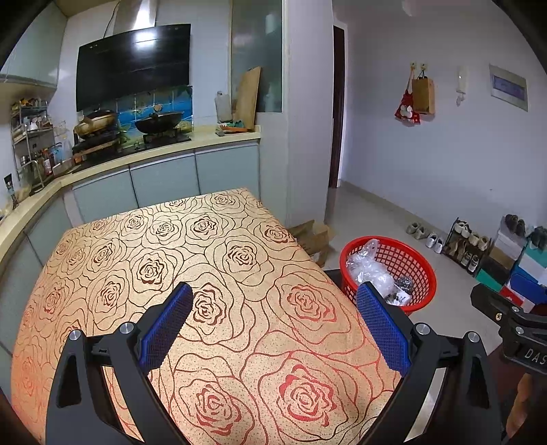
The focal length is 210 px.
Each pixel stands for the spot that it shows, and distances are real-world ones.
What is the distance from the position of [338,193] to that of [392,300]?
2139mm

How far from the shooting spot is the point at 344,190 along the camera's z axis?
242.4 cm

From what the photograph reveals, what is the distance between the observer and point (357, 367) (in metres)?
0.196

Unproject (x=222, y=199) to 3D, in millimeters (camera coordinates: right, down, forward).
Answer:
(-143, -79, 583)

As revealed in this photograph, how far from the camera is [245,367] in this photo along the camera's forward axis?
202 millimetres

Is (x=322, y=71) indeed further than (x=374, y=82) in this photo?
No

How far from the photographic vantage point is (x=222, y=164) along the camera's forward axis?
1.113m

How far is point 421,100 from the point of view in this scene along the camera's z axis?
3.950 ft

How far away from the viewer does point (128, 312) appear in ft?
0.819

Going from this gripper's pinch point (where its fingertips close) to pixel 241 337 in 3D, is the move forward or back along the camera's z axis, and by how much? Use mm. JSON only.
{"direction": "forward", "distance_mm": 108}

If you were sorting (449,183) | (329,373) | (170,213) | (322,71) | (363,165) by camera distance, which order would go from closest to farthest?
(329,373)
(170,213)
(322,71)
(449,183)
(363,165)

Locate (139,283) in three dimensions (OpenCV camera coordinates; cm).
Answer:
(-23.1, 9.7, 30.2)

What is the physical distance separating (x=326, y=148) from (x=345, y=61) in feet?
5.463

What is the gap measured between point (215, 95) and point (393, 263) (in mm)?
1605

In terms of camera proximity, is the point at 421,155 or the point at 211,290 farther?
the point at 421,155

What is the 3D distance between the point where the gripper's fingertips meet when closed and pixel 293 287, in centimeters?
19.3

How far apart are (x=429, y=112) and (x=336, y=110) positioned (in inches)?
42.37

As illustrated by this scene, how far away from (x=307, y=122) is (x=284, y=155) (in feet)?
0.684

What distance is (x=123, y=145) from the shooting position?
1061 millimetres

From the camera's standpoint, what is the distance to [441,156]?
131.9 centimetres

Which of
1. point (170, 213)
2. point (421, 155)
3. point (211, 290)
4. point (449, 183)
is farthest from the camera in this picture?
point (421, 155)

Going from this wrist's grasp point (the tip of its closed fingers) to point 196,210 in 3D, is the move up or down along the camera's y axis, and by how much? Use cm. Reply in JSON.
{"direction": "up", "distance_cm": 7.9}

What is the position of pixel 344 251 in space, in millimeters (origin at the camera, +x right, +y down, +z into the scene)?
(137, 45, 391)

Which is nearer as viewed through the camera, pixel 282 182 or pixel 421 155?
pixel 282 182

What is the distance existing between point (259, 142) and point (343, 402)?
1225mm

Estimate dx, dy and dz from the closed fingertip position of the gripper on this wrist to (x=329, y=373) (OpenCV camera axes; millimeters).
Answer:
(64, 131, 63)

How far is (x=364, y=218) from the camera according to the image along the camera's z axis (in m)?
1.846
